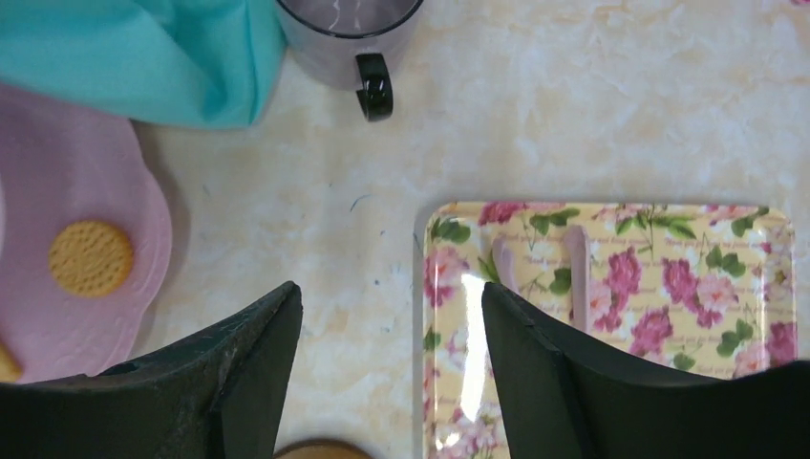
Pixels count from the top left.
Operator: Taking min over x of the image's centre point and the floral tray seen at (690, 306), which would be picked, the object or the centre?
1) the centre
2) the object
Robot: 1
Operator: Pushing it toward the image centre, which direction does the scalloped pink stand seen at (74, 172) go: left or right?
1) left
2) right
Robot: 2
Operator: Which side edge of the image, left or right, would the floral tray seen at (690, 306) reach first if pushed sideways along the shortest route out?
1) left
2) right
Robot: 2
